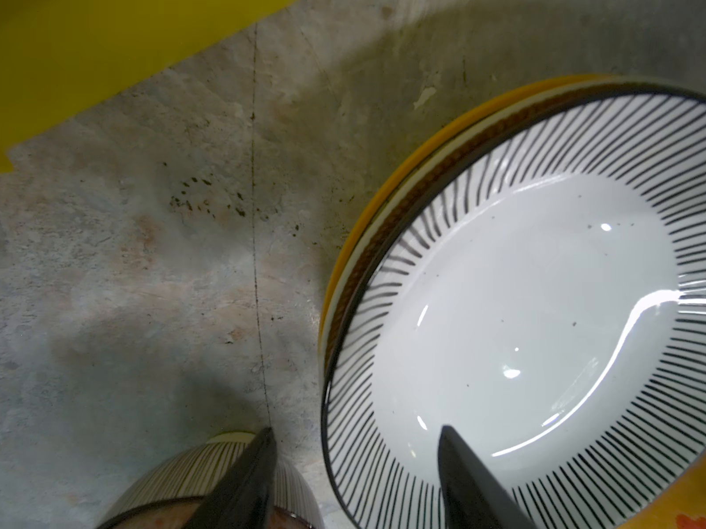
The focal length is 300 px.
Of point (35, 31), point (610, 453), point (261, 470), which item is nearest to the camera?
point (261, 470)

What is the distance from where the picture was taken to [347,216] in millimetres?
144

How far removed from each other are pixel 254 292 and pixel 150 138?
76mm

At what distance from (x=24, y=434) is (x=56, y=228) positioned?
12.0 cm

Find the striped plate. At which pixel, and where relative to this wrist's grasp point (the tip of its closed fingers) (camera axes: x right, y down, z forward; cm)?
(534,298), offset (8.5, -3.8, 4.5)

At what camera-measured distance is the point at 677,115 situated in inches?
3.70

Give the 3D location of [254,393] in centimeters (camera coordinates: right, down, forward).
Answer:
(-5.8, 7.1, 17.3)

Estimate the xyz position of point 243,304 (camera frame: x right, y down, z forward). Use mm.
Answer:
(-57, 20, 154)

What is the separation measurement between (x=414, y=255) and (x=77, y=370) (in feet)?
0.592

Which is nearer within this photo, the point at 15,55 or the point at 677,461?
the point at 15,55

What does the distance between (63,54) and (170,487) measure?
0.158m

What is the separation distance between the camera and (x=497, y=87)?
0.133m

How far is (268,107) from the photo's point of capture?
12.5cm

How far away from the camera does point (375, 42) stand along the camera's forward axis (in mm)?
122

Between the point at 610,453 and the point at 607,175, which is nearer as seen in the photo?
the point at 607,175

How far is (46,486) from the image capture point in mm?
178

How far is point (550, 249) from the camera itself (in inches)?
5.14

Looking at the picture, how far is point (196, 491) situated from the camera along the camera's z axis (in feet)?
0.390
